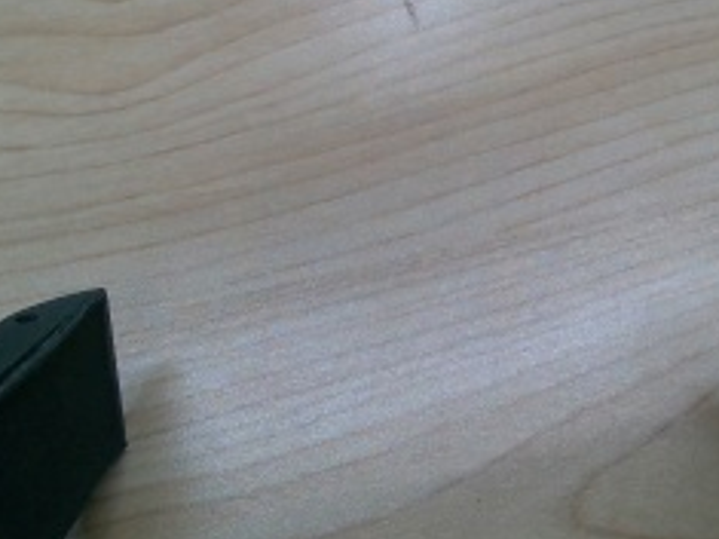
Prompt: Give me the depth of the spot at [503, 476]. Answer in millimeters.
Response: 93

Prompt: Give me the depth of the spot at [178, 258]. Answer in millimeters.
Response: 111

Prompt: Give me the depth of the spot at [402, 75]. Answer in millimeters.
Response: 127

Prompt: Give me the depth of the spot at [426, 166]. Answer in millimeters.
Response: 117

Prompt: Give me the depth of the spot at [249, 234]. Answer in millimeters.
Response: 112

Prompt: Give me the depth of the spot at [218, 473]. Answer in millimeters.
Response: 95

